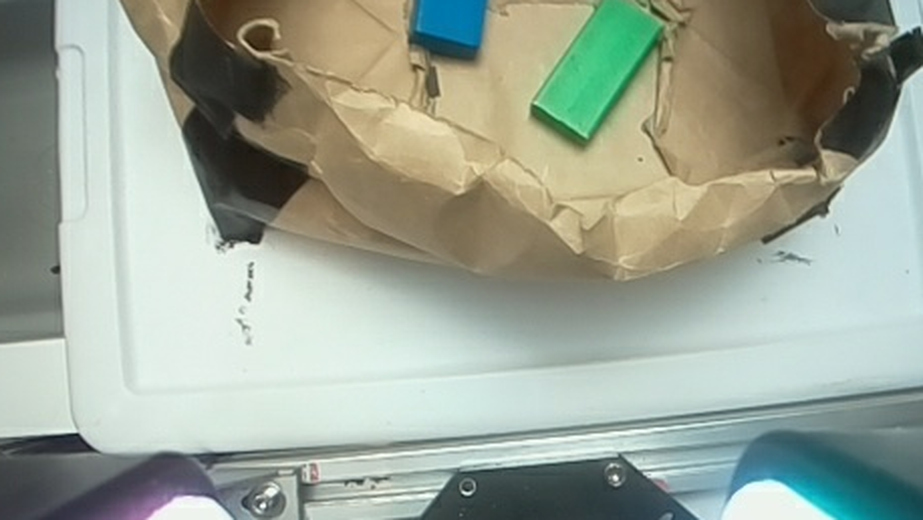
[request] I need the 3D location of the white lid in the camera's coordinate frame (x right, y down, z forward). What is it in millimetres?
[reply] (23, 26, 283)
